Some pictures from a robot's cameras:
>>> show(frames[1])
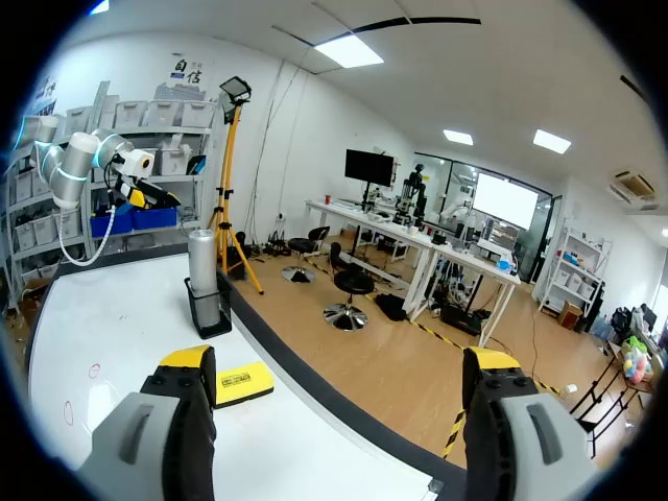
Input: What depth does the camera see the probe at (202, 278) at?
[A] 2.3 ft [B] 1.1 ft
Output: [B] 1.1 ft
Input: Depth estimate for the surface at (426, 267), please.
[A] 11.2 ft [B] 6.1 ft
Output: [B] 6.1 ft
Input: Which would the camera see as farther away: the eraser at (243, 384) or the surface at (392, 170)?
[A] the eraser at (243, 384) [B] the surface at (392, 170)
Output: [B] the surface at (392, 170)
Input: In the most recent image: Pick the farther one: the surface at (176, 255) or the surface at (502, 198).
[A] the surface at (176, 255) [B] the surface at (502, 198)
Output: [B] the surface at (502, 198)
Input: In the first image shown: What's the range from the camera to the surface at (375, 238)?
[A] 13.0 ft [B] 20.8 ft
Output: [A] 13.0 ft
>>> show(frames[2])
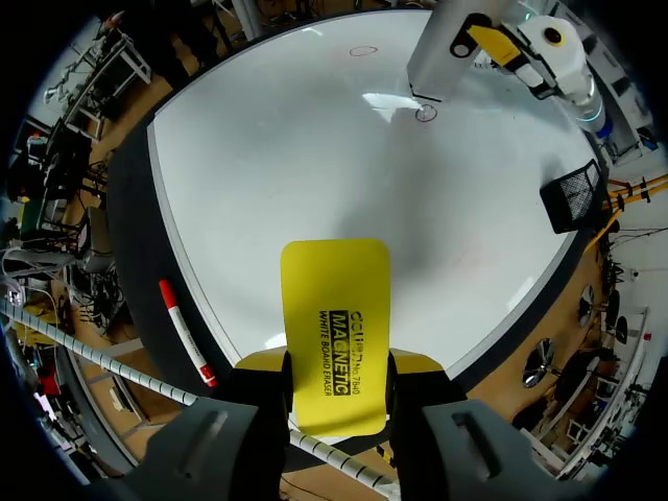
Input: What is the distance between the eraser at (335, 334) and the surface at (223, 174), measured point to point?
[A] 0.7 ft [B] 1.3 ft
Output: [A] 0.7 ft
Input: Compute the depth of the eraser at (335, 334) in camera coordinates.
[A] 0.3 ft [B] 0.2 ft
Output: [A] 0.3 ft
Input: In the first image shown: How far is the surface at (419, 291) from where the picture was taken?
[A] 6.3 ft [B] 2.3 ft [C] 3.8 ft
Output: [A] 6.3 ft
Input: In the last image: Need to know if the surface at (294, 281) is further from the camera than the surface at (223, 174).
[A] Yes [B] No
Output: [B] No
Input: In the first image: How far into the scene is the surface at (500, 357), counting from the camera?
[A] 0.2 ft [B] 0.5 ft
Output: [A] 0.2 ft
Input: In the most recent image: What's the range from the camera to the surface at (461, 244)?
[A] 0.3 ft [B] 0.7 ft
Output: [B] 0.7 ft
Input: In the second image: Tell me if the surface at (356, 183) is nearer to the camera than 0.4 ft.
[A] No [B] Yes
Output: [A] No
